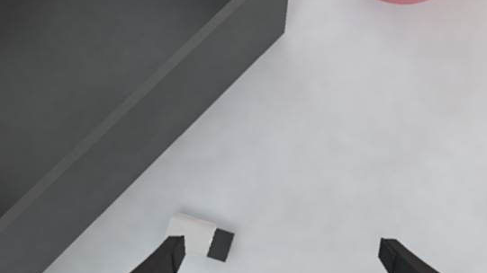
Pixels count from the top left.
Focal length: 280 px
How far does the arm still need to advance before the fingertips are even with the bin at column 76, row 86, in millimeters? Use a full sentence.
The fingertips would come level with the bin at column 76, row 86 after a forward move of 91 millimeters.
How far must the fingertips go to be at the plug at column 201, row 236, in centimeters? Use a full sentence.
The gap from the gripper tips to the plug at column 201, row 236 is around 6.8 centimeters.
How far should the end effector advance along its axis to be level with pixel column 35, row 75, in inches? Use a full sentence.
The forward distance from the fingertips along the tool axis to pixel column 35, row 75 is 3.7 inches.
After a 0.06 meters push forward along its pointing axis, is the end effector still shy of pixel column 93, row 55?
yes
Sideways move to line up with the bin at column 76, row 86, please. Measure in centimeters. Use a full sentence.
The horizontal offset in the image from the tool tip to the bin at column 76, row 86 is 14.8 centimeters left.
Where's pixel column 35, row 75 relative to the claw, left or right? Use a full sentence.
To grasp pixel column 35, row 75, the jaws have to slide left.
